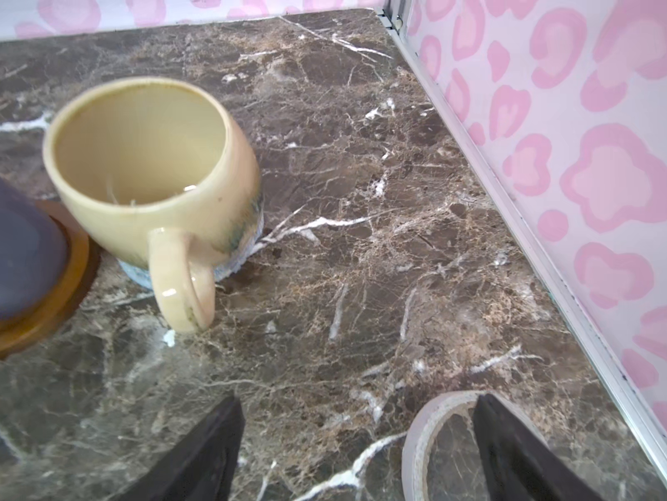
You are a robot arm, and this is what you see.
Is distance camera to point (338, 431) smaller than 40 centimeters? yep
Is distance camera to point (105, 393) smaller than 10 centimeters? nope
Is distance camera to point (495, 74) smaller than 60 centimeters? yep
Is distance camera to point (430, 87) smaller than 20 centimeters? nope
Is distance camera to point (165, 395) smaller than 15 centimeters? nope
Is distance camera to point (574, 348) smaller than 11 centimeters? nope
